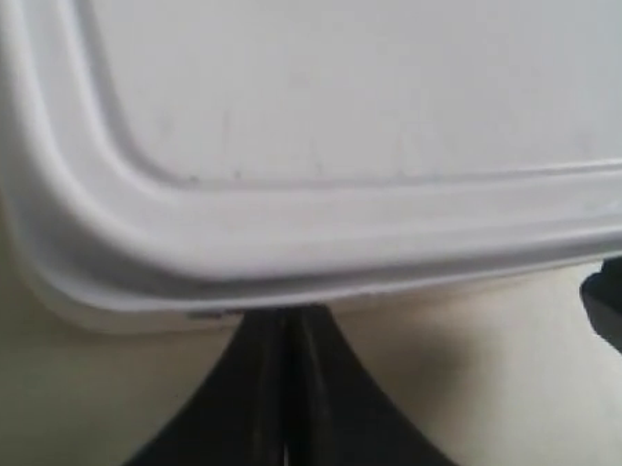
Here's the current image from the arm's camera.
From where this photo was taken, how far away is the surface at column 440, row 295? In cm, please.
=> 18.5 centimetres.
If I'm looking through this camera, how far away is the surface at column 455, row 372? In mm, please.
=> It's 179 millimetres away.
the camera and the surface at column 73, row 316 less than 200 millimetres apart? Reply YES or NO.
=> YES
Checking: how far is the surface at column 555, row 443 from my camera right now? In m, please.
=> It's 0.184 metres away.
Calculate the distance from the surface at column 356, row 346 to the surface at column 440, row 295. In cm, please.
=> Around 3.0 centimetres.
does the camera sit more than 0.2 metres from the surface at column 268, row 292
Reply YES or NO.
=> NO
